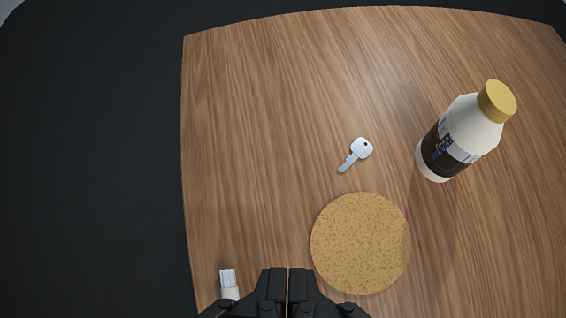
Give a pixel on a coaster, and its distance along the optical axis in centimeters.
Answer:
(360, 243), 20.8 centimeters

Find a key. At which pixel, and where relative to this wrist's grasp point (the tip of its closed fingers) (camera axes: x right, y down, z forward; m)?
(356, 153), offset (0.068, -0.060, 0.133)

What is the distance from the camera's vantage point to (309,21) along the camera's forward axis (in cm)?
32.3

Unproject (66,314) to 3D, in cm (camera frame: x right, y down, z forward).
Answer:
(-92.2, 66.2, 69.7)

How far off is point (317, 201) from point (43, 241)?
4.444 ft

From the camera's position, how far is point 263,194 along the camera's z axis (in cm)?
23.4

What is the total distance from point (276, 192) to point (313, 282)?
0.455ft

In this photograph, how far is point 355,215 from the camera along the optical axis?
217mm

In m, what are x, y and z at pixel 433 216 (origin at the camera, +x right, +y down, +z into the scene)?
(0.143, 0.055, 0.215)

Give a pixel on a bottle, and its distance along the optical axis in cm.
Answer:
[465, 132], 15.7 cm

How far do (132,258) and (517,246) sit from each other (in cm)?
104.8

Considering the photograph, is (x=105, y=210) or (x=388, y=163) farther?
(x=105, y=210)

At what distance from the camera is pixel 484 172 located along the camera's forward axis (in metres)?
0.227

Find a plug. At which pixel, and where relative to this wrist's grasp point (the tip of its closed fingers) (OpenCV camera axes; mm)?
(229, 284), offset (-46, 49, 85)

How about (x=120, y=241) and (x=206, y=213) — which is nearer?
(x=206, y=213)

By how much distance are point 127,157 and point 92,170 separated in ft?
0.684

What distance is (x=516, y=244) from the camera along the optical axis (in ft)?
0.632

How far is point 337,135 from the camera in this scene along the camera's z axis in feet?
0.829

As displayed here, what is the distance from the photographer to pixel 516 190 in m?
0.215

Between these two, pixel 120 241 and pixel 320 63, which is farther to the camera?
pixel 120 241

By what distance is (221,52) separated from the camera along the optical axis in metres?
0.307
